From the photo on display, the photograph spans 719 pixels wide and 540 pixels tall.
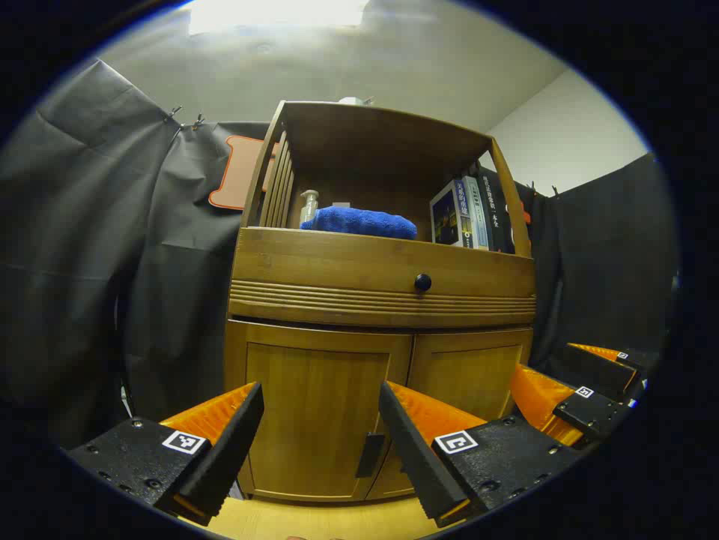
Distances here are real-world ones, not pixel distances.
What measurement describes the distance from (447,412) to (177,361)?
0.712 metres

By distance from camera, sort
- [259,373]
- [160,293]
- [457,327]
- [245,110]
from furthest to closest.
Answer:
1. [245,110]
2. [160,293]
3. [457,327]
4. [259,373]

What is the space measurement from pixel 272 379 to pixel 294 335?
8.3 cm

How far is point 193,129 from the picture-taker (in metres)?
0.628

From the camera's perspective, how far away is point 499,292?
1.200 feet

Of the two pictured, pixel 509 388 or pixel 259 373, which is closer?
pixel 259 373

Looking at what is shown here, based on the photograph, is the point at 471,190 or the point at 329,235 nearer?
the point at 329,235

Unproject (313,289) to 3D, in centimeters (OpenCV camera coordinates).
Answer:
(-6.1, 2.9, 31.2)

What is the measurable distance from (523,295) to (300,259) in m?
0.404

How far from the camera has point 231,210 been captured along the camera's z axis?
670 millimetres

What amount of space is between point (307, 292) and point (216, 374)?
0.529m

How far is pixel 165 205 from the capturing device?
1.755 feet

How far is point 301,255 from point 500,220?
48.4 cm

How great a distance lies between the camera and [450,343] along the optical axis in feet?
1.113

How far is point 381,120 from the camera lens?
0.507m

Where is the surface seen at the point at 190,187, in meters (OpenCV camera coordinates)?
(-0.555, -0.322, 0.615)

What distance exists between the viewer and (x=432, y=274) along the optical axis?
0.345 m

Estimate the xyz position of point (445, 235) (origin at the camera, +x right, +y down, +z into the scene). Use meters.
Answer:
(0.230, -0.101, 0.604)

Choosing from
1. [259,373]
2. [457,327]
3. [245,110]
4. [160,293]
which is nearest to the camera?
[259,373]

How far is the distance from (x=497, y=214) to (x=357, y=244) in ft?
1.333

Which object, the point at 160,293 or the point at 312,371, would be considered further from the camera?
the point at 160,293

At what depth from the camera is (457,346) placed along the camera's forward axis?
34.2cm

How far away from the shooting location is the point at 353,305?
31.8cm
